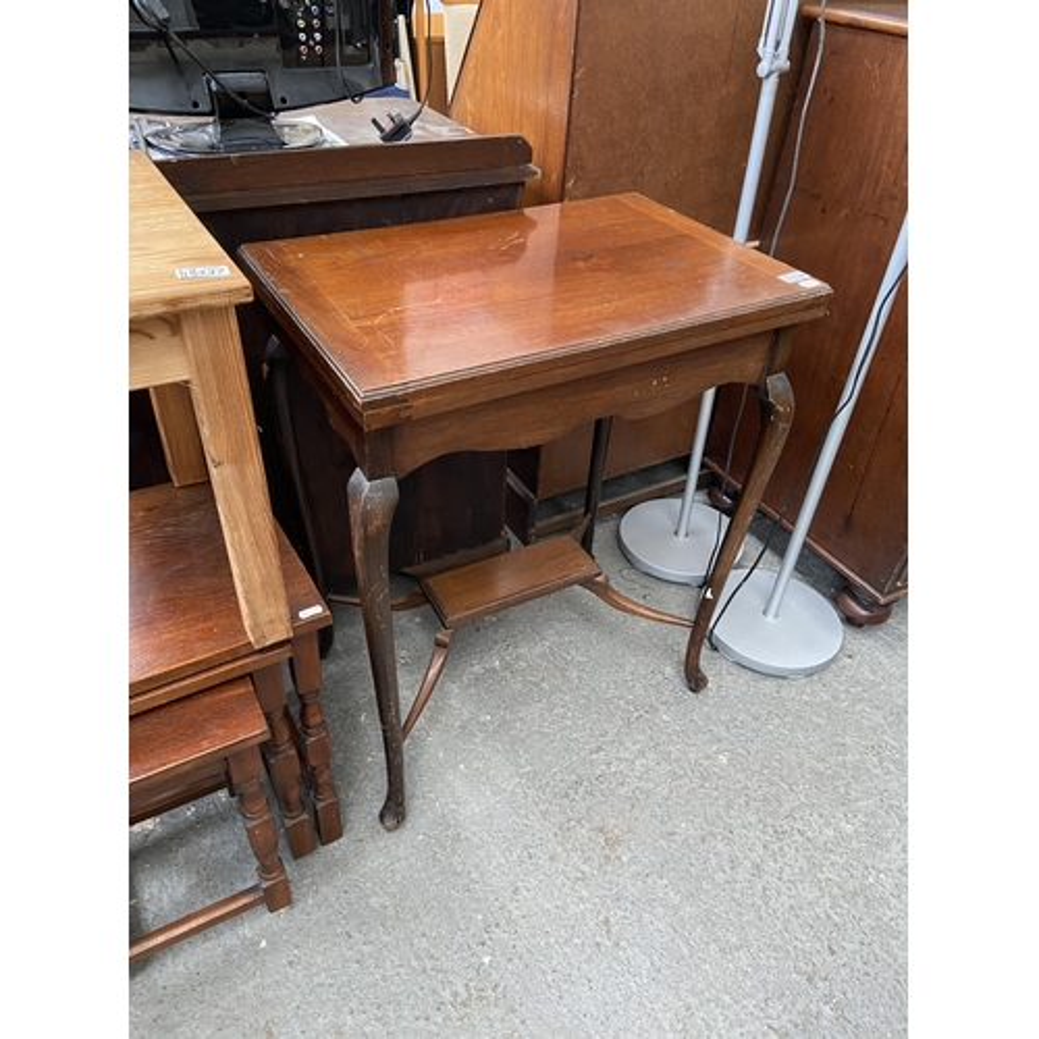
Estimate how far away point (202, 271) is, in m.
0.704
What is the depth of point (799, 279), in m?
1.087
